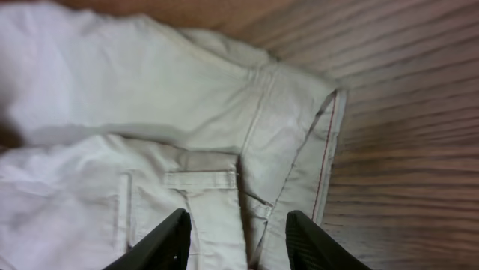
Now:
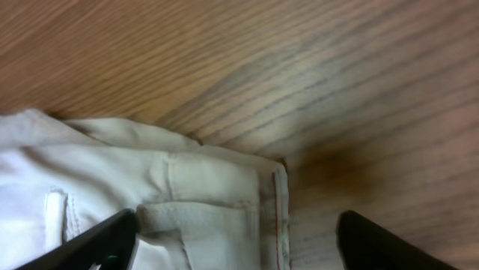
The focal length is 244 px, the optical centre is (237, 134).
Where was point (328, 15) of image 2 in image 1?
out of view
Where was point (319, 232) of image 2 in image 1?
[363, 144]
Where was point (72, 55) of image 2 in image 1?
out of view
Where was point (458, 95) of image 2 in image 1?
out of view
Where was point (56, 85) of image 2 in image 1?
out of view
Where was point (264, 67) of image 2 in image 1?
out of view
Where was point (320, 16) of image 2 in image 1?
out of view
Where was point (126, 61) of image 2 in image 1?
out of view
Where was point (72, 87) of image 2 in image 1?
out of view
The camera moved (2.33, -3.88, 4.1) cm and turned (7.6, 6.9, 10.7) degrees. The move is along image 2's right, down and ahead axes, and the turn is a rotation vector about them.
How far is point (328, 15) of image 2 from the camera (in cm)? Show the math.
Match in image 1: out of view, so can't triangulate
Depth by eye: about 13.2 cm
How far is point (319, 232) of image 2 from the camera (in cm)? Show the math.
Match in image 1: (363, 144)
Lens distortion: small
Corrected for the turn = (363, 144) rotated by (-7.6, -6.9, -10.7) degrees = (331, 155)
Shift in y = 155 - 232 = -77 px
Pixels from centre = 155 - 134 = 21 px
Depth = (focal length * move down - pixels from centre * move ahead) / shift = (244 * (-3.88) - 21 * 4.1) / (-77) = (-946.72 - 86.1) / (-77) = -1032.82 / (-77) = 13.4 cm
